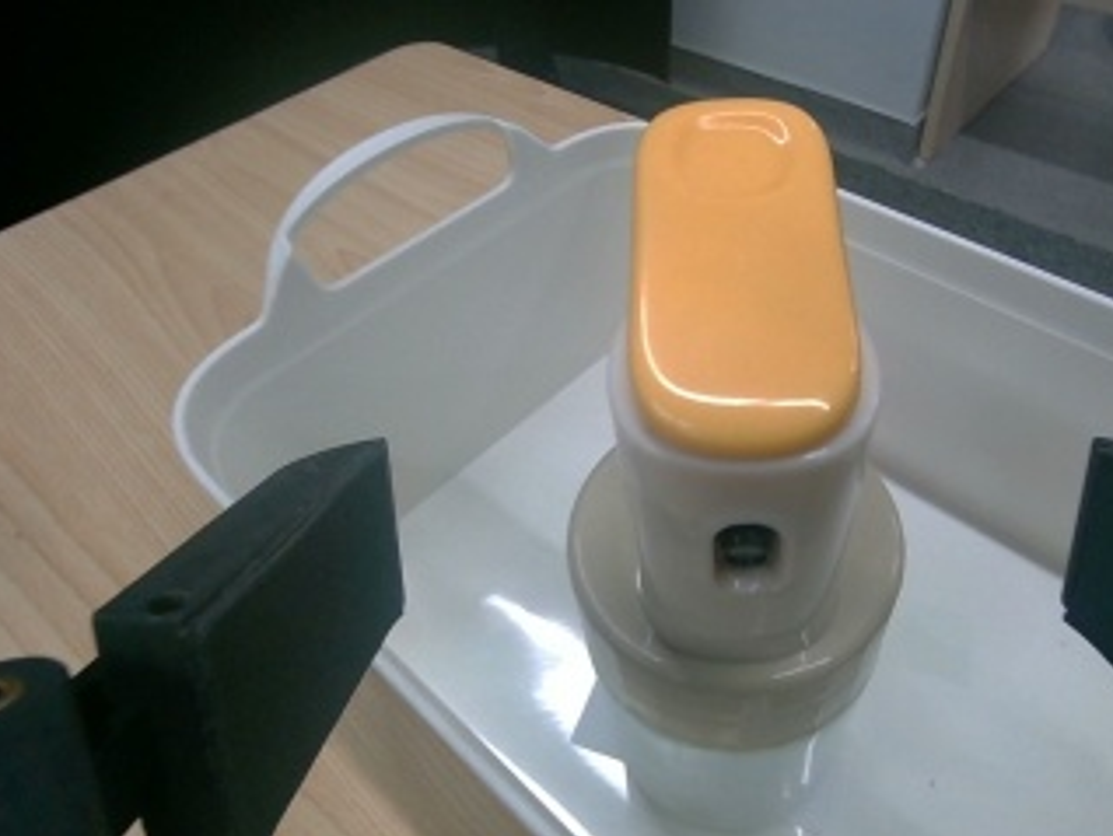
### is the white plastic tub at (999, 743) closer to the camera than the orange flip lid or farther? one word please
Farther

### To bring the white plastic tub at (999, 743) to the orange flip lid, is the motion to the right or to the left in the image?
Left

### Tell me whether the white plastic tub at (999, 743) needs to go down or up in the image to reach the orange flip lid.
Up

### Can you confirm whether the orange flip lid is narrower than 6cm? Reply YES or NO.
YES

